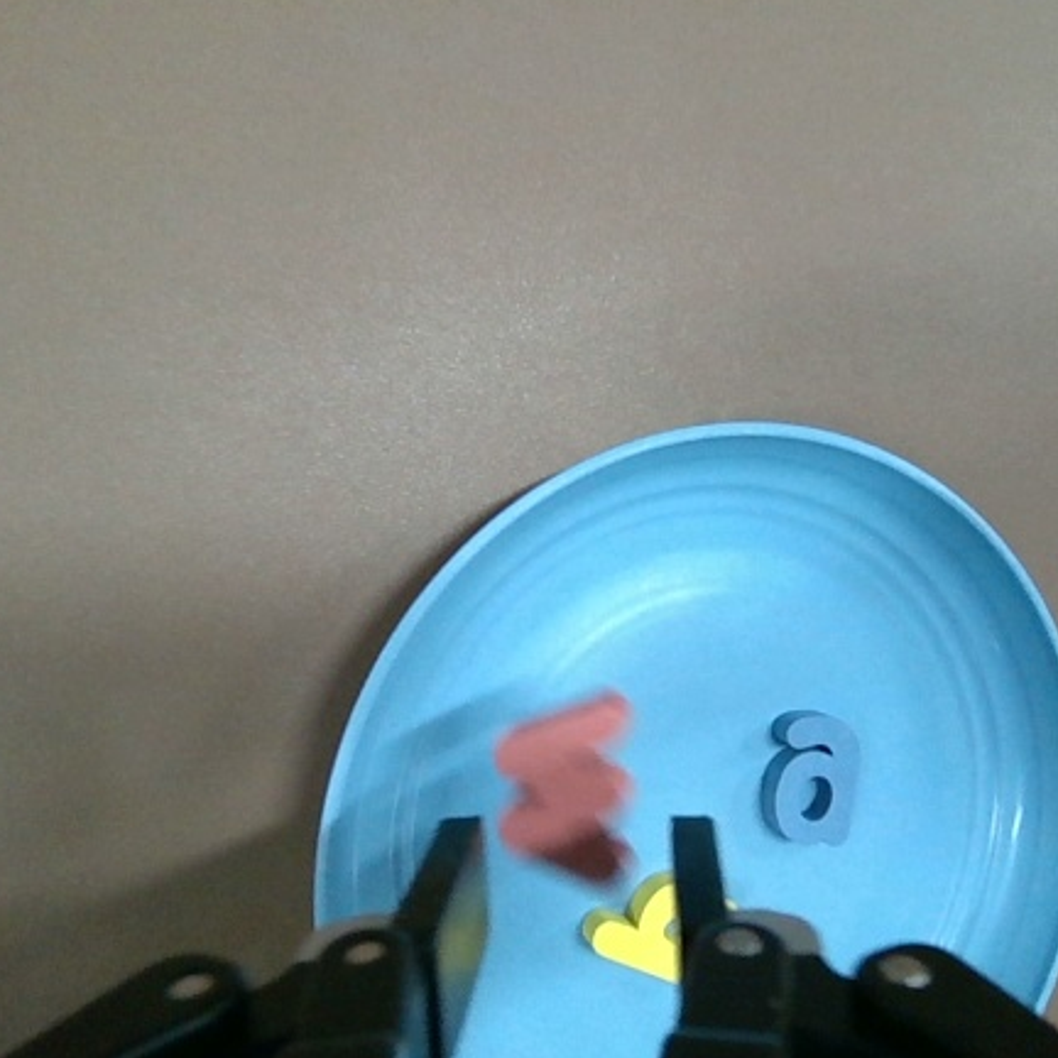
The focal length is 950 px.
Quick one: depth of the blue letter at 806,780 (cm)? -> 24.2cm
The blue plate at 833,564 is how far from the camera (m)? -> 0.245m
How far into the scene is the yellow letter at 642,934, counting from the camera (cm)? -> 22.4cm
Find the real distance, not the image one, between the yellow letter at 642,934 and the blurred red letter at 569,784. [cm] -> 4.1cm
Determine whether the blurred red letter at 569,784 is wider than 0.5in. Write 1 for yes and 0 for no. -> 1
